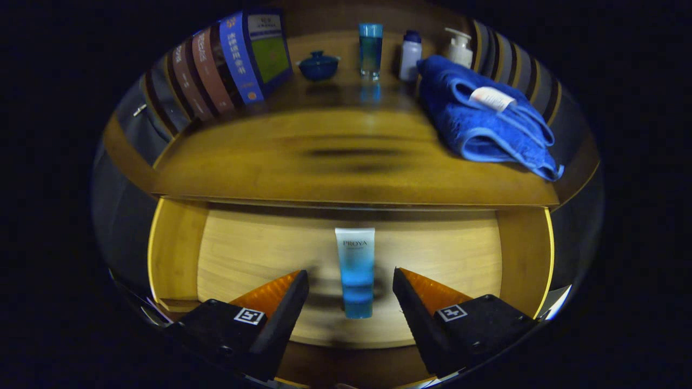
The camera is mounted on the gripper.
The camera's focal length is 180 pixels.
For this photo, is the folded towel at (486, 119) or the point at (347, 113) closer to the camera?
The folded towel at (486, 119)
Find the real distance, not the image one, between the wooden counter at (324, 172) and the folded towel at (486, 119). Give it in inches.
5.4 inches
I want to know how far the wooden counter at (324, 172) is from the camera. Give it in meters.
0.122 meters
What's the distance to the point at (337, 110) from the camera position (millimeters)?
165 millimeters
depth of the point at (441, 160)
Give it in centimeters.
12.3 centimeters
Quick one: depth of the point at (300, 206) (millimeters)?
113 millimeters
